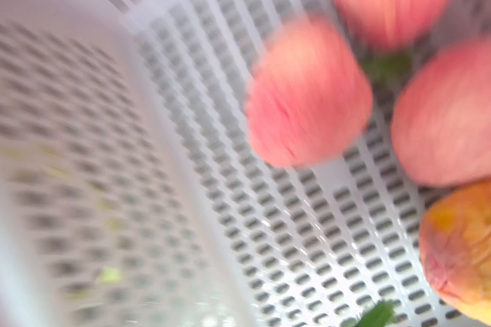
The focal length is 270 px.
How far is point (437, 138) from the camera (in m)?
0.117
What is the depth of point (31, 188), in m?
0.114
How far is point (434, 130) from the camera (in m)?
0.116
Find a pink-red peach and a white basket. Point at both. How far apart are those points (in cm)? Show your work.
Pink-red peach: pixel (310, 96), depth ≈ 11.7 cm
White basket: pixel (74, 103), depth ≈ 14.4 cm
Gap across the image ≈ 12.3 cm
Depth gap = 14.4 − 11.7 = 2.7 cm
Total distance = √(gap across the image² + depth gap²) = √(12.3² + 2.7²) = 12.6 cm
